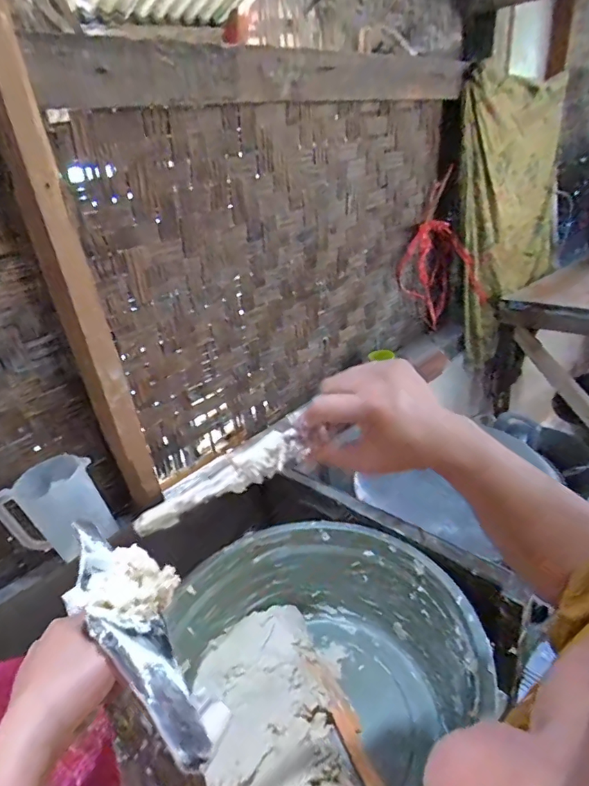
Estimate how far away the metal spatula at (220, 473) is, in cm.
34.8
